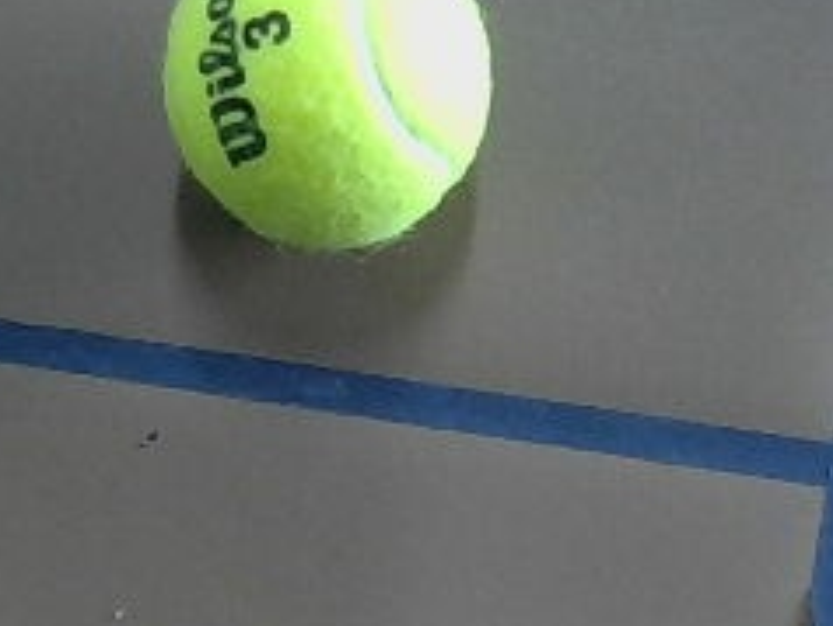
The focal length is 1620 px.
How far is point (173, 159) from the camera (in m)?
0.37
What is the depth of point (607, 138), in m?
0.37
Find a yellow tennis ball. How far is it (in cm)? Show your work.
Location: (327, 40)
Edges: (166, 76), (488, 76)
Size in the image = 488 - 166 = 322 px
Actual size ≈ 6.4 cm
Depth = focal length * actual size / size in the image = 1620 * 6.4 / 322 = 32.2 cm
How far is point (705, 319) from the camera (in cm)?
36.5
